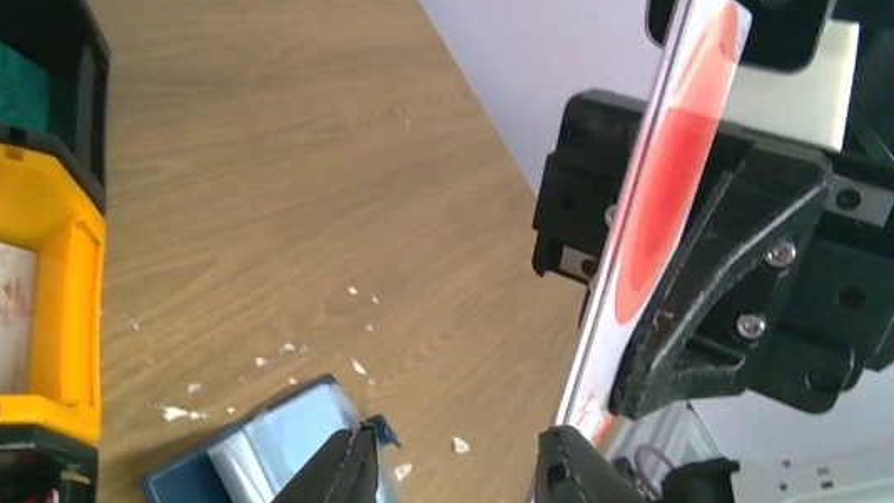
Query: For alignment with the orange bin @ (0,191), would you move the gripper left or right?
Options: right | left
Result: left
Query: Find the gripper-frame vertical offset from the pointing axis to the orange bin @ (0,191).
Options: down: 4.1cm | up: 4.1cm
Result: down: 4.1cm
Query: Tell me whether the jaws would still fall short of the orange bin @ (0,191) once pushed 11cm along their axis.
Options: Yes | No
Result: Yes
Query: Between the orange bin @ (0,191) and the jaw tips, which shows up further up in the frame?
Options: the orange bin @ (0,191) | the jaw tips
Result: the orange bin @ (0,191)
